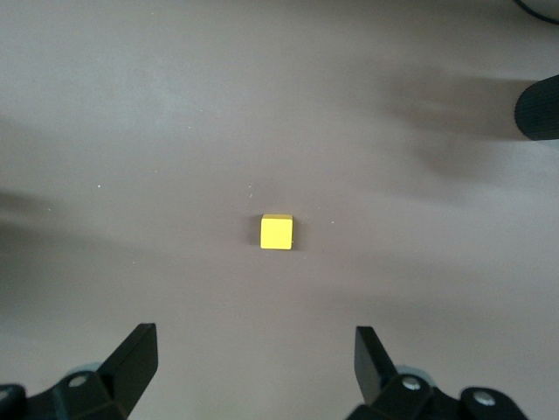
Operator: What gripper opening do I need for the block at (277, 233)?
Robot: 51 millimeters
